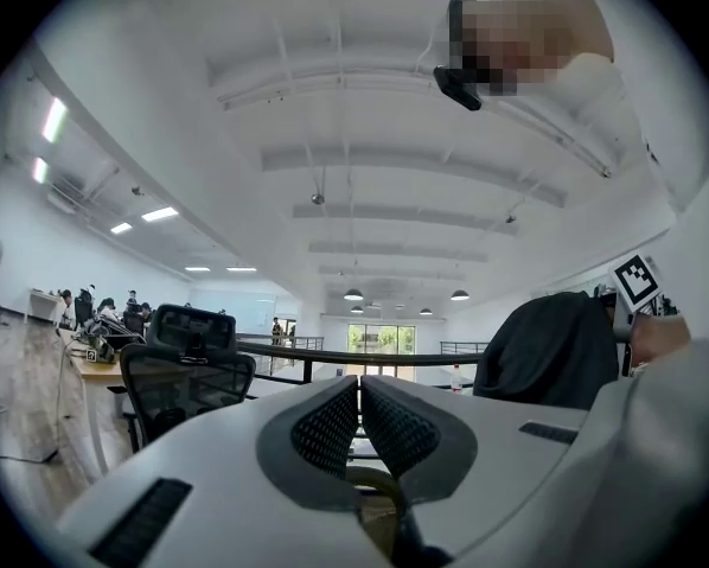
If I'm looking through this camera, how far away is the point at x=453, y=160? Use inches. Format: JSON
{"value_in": 85.1}

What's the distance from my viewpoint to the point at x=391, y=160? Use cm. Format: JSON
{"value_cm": 222.1}

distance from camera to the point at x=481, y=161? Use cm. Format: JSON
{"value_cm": 204.7}

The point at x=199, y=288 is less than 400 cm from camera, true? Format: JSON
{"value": false}

